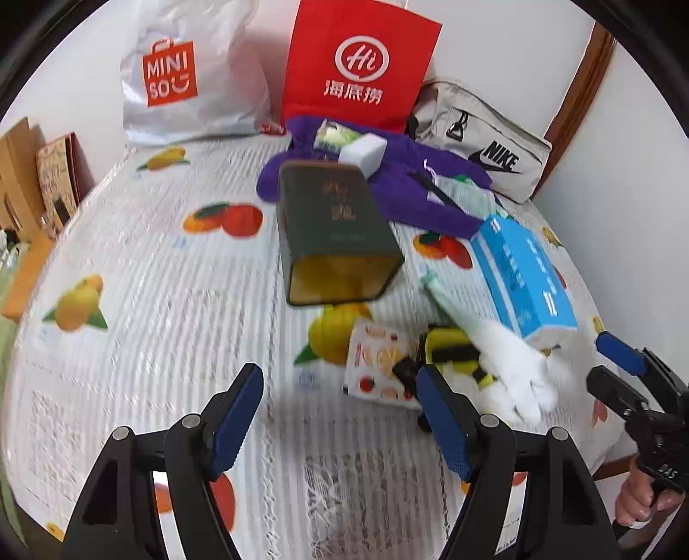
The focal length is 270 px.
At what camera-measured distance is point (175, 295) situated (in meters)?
0.18

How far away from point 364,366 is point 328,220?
0.11 metres

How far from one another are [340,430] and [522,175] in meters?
0.58

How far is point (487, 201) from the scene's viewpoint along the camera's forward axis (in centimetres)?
33.3

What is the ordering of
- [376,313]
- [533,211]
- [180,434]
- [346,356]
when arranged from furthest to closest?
1. [533,211]
2. [376,313]
3. [346,356]
4. [180,434]

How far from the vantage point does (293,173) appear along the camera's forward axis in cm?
20.3

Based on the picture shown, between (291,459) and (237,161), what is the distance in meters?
0.34

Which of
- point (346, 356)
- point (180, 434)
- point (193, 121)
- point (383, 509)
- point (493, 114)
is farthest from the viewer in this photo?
point (493, 114)

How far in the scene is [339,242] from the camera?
168mm

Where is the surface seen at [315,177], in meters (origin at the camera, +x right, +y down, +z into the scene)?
(-0.021, -0.102, 0.204)

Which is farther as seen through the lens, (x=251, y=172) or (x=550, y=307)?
(x=251, y=172)

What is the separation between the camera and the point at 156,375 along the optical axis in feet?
0.48

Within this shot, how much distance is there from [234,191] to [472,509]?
1.052 ft

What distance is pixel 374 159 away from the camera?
30.1 cm

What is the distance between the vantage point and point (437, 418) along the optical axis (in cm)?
8.7

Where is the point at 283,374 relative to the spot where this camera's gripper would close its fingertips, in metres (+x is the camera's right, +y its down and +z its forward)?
(-0.039, 0.017, 0.043)

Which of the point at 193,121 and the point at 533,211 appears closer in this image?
the point at 193,121

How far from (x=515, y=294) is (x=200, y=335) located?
11.47 inches

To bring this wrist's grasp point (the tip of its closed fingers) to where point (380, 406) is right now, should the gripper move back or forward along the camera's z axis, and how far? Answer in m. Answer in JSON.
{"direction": "forward", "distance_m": 0.046}

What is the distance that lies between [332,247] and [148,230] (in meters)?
0.20

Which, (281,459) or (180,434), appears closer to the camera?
(180,434)

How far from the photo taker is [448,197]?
34.7cm

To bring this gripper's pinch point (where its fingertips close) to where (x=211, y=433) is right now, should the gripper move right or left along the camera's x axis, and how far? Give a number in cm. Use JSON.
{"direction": "left", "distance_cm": 3.9}

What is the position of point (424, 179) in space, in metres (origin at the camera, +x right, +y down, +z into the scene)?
(0.130, -0.184, 0.363)

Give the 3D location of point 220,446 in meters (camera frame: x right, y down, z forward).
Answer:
(-0.036, 0.045, 0.065)

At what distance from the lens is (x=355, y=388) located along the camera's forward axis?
7.03 inches

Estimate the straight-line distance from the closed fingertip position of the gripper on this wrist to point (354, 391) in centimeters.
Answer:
5.6
